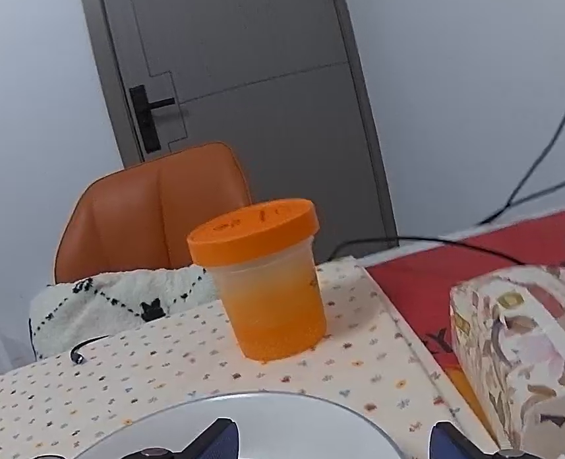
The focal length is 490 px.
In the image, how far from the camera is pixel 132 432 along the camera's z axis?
0.255 metres

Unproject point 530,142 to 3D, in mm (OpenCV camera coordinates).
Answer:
(478, -188, 876)

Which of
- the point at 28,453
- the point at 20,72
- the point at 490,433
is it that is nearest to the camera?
the point at 490,433

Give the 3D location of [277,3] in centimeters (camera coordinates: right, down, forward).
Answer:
(-3.5, -78.6, 158.5)

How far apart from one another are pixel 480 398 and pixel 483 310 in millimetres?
48

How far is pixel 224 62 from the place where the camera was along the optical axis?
1596mm

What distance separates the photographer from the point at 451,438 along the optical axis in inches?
4.11

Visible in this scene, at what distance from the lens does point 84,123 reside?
1568 millimetres

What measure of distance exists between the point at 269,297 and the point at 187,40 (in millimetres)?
1425

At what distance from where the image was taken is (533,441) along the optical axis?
168 mm

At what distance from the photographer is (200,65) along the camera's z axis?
62.46 inches

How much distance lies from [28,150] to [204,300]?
1.157 meters

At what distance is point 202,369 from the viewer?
0.382m

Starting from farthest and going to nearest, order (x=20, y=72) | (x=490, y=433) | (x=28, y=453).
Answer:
1. (x=20, y=72)
2. (x=28, y=453)
3. (x=490, y=433)

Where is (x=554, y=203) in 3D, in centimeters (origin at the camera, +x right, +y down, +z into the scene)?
(51.4, -6.6, 84.4)

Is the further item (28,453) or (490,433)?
(28,453)

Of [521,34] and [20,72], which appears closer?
[521,34]

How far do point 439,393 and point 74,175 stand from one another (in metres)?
1.590

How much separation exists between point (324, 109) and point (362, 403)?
150.3 cm

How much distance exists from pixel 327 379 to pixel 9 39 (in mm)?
1713

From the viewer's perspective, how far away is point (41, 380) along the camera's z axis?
45.5 cm

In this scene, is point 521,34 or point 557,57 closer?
point 557,57

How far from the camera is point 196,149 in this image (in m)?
0.953
